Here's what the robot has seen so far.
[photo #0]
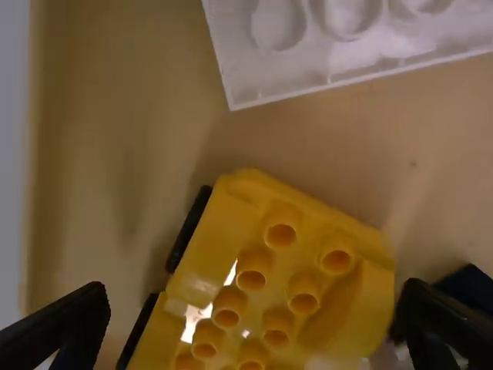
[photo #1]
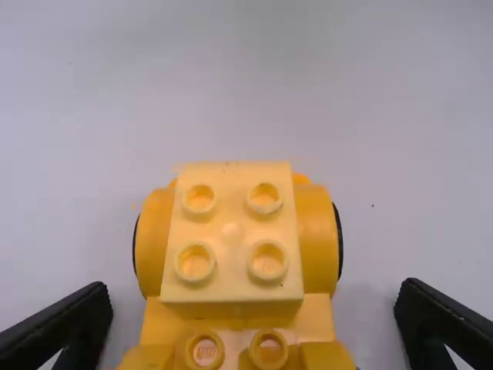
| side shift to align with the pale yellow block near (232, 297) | Left 0.005 meters |
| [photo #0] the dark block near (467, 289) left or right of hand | Right |
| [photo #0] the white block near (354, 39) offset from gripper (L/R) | Right 0.023 meters |
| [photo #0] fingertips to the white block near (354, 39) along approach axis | 0.006 meters |
